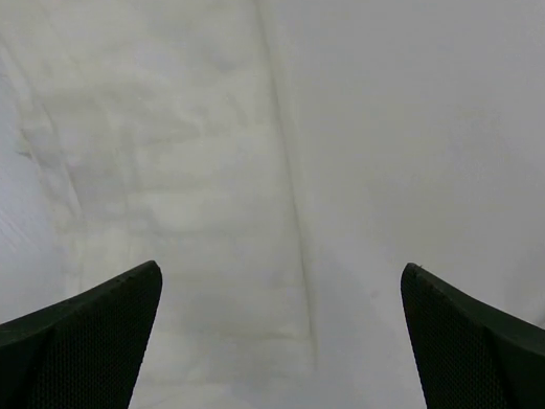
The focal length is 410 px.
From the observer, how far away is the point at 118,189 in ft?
1.053

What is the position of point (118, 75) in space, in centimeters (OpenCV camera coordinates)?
(-11.3, -9.4, 31.0)

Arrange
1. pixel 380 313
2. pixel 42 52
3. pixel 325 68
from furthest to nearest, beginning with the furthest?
pixel 380 313, pixel 325 68, pixel 42 52

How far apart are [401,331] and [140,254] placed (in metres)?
0.249

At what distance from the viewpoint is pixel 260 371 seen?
36.5cm

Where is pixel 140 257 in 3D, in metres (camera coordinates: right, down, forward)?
(-0.105, 0.043, 0.333)

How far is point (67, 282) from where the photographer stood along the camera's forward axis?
32.6cm

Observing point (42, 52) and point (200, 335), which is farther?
point (200, 335)

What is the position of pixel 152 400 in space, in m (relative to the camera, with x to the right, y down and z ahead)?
(-0.103, 0.168, 0.350)

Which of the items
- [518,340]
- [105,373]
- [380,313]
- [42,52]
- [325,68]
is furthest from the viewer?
[380,313]

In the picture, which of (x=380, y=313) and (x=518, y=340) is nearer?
(x=518, y=340)

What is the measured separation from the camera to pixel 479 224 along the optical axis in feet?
1.265

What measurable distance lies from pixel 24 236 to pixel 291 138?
218 millimetres

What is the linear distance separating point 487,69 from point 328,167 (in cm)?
17.6

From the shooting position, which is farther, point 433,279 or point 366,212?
point 366,212

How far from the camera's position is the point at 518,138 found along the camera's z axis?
381 millimetres

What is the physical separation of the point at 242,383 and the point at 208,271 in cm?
10.9

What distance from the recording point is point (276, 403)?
1.220ft

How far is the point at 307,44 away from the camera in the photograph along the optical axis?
1.096 ft

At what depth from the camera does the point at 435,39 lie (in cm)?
35.4

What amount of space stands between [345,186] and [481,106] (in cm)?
15.1

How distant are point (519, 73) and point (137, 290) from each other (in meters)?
0.395

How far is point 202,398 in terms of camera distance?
14.10 inches
